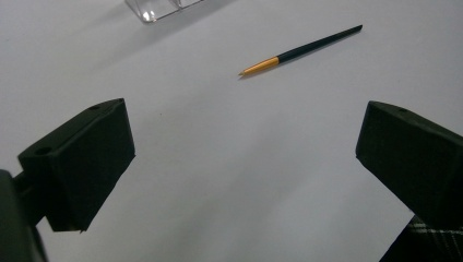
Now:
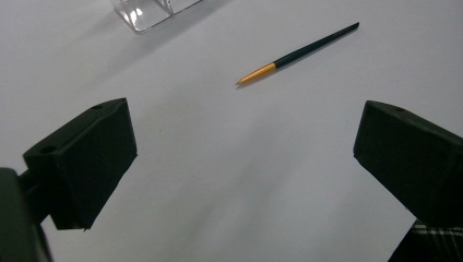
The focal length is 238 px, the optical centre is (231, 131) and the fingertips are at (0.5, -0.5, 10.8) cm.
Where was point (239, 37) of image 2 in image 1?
[244, 33]
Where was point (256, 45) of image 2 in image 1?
[260, 40]
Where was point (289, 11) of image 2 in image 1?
[294, 11]
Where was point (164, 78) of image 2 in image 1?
[168, 66]
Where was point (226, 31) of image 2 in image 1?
[232, 26]
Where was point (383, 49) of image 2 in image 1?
[386, 51]
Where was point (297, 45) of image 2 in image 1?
[300, 42]
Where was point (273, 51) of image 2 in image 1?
[276, 47]
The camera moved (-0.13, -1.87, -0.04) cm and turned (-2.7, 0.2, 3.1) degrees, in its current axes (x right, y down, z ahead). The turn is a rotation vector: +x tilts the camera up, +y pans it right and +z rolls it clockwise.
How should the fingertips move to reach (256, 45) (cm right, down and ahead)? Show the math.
Same point in image 1: (260, 40)
Lens distortion: small
Without the rotation = (260, 40) rotated by (2.7, -0.2, -3.1) degrees = (254, 25)
Shift in y = 25 - 45 = -20 px
Pixels from centre = 25 - 131 = -106 px
Depth = (focal length * move down - pixels from centre * move ahead) / shift = (238 * (-1.87) - (-106) * (-0.04)) / (-20) = (-445.06 - 4.24) / (-20) = -449.3 / (-20) = 22.5 cm
Right of the camera = (x - centre x) * depth / focal length = (256 - 231) * 22.5 / 238 = 2.4 cm
Down from the camera = (y - centre y) * depth / focal length = (45 - 131) * 22.5 / 238 = -8.1 cm
From the fingertips = (right, down, depth) - fingertips = (2.4, -8.1, 22.5) - (0.5, -0.5, 10.8) = (1.9, -7.6, 11.7) cm
Between the fingers? no
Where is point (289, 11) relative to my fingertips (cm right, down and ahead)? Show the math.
Same point in image 1: (294, 11)
Lens distortion: small
Without the rotation = (294, 11) rotated by (2.7, -0.2, -3.1) degrees = (288, -7)
Shift in y = -7 - 11 = -18 px
Pixels from centre = -7 - 131 = -138 px
Depth = (focal length * move down - pixels from centre * move ahead) / shift = (238 * (-1.87) - (-138) * (-0.04)) / (-18) = (-445.06 - 5.52) / (-18) = -450.58 / (-18) = 25.0 cm
Right of the camera ≈ 6.2 cm
Down from the camera ≈ -12.7 cm
From the fingertips = (right, down, depth) - fingertips = (6.2, -12.7, 25.0) - (0.5, -0.5, 10.8) = (5.7, -12.2, 14.2) cm
Between the fingers? no
